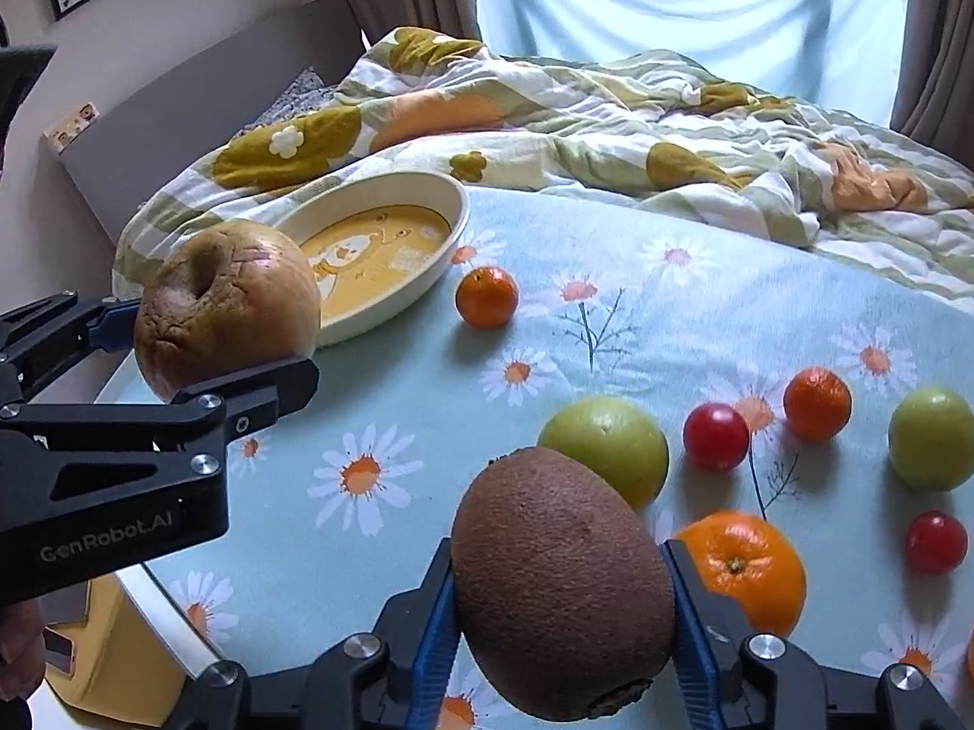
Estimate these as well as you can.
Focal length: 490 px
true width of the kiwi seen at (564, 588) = 46 mm
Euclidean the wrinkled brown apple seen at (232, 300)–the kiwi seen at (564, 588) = 123 mm
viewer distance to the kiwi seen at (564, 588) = 92 mm
